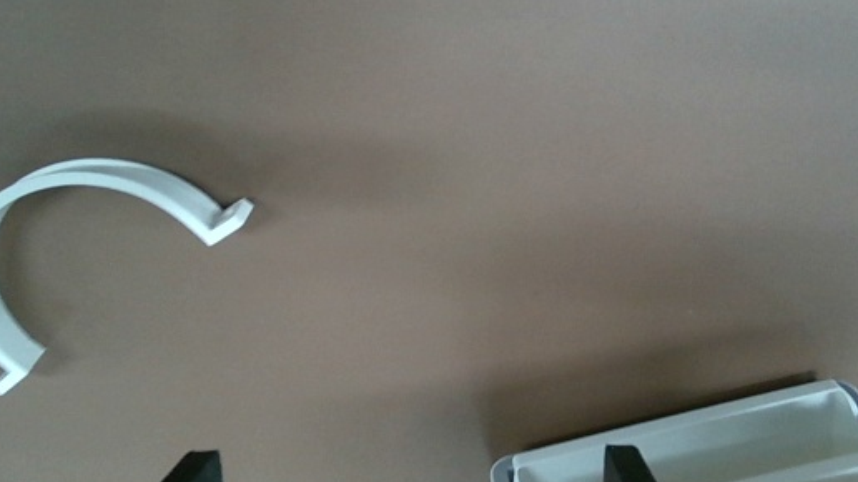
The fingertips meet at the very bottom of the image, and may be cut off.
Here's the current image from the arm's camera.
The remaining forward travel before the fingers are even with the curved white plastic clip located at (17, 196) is 19 centimeters.
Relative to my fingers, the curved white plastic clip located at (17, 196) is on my left.
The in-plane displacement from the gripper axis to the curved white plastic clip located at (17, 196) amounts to 23 centimeters left and 6 centimeters up.
